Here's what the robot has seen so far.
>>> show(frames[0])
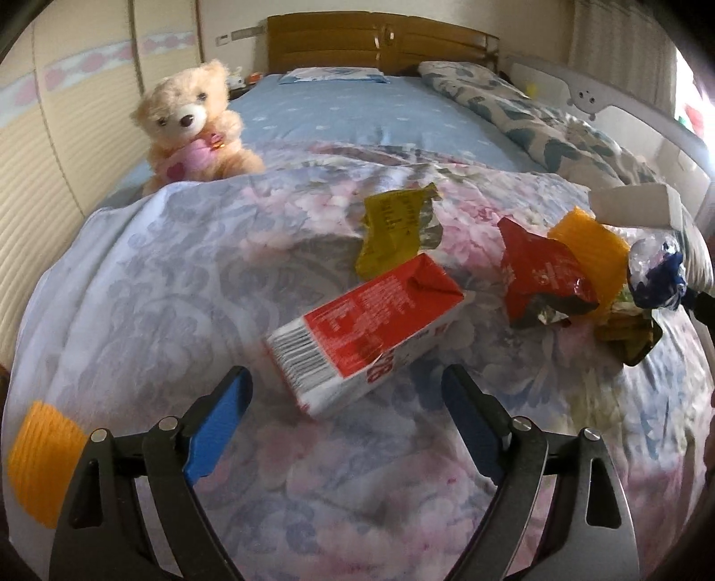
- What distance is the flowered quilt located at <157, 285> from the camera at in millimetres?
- 186 mm
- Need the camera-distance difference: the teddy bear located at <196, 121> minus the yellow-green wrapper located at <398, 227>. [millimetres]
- 89 mm
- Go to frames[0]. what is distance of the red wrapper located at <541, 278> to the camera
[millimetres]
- 137 mm
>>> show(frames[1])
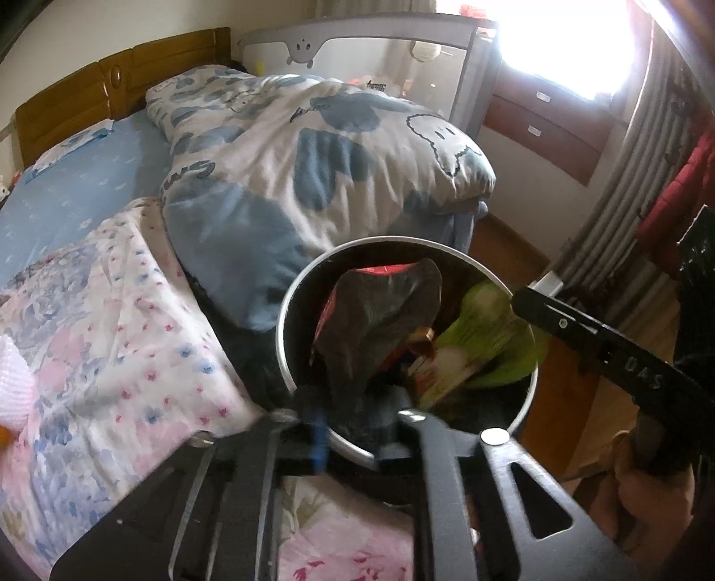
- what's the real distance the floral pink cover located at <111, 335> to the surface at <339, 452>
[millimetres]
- 205 mm
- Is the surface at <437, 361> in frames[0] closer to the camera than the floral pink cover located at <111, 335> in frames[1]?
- Yes
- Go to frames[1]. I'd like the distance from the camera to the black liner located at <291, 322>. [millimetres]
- 197 mm
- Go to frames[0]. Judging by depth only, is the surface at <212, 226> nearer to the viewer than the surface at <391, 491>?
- No
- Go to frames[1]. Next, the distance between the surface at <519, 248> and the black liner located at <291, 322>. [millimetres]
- 1532 mm
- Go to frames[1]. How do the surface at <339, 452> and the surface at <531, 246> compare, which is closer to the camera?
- The surface at <339, 452>
